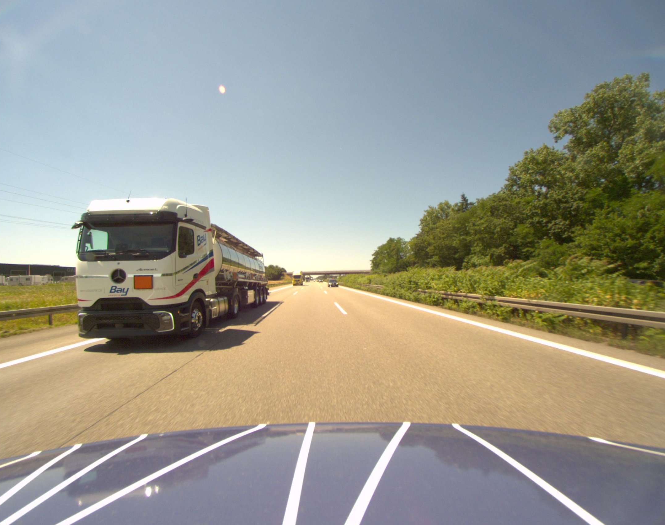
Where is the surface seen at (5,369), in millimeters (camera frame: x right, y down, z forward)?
(-6652, 2171, 5032)

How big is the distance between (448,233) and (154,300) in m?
66.0

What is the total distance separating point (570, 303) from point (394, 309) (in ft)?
23.0

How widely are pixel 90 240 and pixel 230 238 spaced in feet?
18.6

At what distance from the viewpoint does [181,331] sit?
6.56m

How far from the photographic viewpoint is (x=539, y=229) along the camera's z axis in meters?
43.6

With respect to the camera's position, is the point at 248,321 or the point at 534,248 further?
the point at 534,248

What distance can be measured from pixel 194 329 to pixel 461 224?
205 ft

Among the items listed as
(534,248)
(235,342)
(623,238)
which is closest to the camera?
(235,342)

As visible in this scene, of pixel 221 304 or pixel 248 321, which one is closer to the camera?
pixel 221 304

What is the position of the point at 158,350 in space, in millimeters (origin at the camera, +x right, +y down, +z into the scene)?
(-4350, 2179, 6493)

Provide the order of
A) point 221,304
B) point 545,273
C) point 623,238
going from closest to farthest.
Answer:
point 221,304
point 545,273
point 623,238

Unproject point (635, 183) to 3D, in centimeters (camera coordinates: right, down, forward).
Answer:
(3995, -1025, 4137)

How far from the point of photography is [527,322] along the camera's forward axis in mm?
10206

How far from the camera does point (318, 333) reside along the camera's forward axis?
27.4ft

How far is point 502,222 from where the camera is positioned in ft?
150

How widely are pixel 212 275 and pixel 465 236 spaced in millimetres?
60487

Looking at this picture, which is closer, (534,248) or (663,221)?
(663,221)

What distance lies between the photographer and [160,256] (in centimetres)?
640

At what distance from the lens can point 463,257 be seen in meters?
62.3

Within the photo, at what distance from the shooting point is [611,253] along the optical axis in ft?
100

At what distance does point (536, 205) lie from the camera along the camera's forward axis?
46.3 metres

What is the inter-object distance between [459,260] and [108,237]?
70.2m
